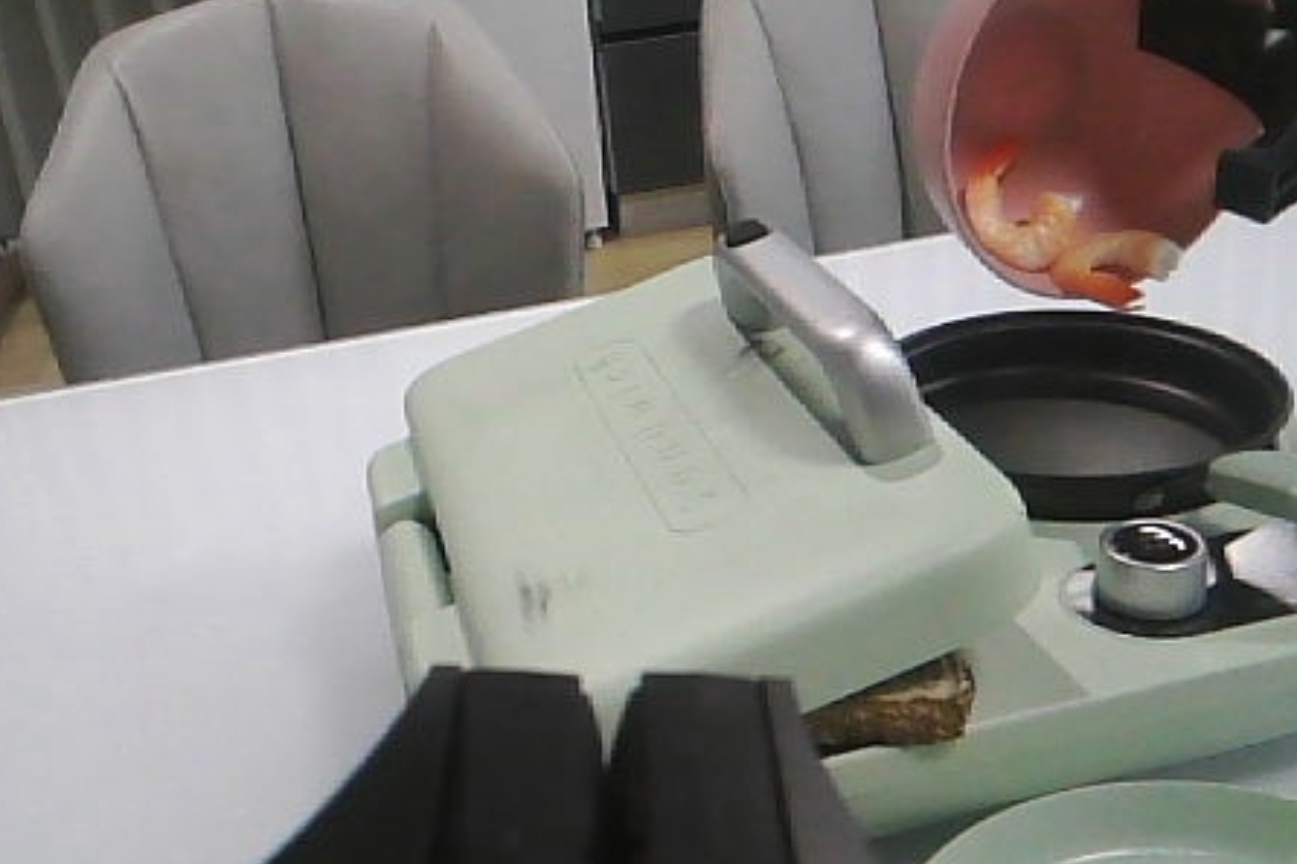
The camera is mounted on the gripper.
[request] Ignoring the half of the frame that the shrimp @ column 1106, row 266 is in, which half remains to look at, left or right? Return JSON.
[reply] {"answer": "left"}
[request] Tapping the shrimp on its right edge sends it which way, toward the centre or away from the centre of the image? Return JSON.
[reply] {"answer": "toward the centre"}
